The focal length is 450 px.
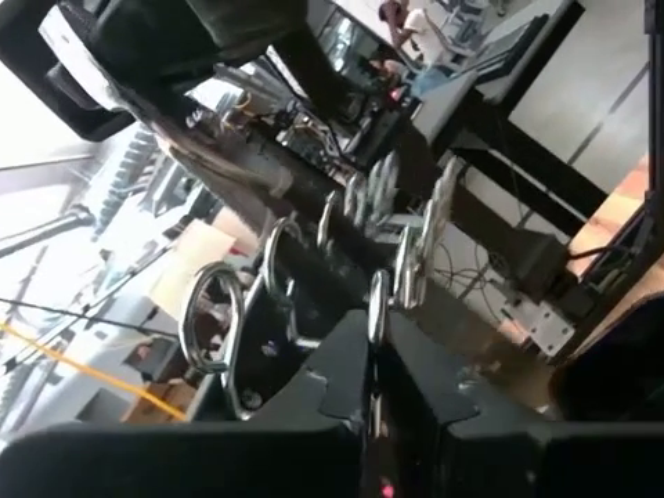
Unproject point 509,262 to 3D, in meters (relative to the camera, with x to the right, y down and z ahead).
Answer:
(0.227, 0.017, 0.568)

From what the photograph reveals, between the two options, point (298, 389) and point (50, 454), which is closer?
point (50, 454)

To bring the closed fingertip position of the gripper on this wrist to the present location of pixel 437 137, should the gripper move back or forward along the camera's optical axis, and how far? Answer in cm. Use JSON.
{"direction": "forward", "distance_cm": 104.3}

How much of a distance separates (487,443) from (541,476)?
0.44 inches

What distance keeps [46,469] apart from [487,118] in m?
1.23

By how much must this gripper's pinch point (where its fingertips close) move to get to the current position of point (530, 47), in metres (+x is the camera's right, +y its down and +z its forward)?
(0.473, -0.511, 0.973)

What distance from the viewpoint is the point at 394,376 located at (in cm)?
8.7

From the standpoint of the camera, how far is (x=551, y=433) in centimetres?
3.8

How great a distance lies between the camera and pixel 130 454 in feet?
0.11

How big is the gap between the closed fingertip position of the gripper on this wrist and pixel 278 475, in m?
0.08

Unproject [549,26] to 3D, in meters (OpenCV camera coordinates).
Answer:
(0.519, -0.529, 1.055)

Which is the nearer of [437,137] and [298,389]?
[298,389]

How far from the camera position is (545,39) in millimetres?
1062

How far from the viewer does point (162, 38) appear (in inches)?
7.34

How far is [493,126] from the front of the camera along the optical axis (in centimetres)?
114.6

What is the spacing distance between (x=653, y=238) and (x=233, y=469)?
2.326ft

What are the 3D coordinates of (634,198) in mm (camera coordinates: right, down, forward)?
(472, -79, 688)

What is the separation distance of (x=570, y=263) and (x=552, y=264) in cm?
12.9

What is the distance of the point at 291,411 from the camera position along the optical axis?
0.06m

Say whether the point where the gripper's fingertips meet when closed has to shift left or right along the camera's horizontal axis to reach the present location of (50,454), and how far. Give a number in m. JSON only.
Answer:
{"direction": "left", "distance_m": 0.033}

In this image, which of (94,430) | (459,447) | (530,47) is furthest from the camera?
(530,47)

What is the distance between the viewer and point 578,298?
609 mm

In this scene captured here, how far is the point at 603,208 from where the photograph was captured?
29.52 inches

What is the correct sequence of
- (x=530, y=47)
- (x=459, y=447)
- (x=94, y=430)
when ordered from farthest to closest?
(x=530, y=47), (x=459, y=447), (x=94, y=430)

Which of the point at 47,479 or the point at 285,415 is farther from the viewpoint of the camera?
the point at 285,415

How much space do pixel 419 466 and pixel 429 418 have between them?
13 millimetres

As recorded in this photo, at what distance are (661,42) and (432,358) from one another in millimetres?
637
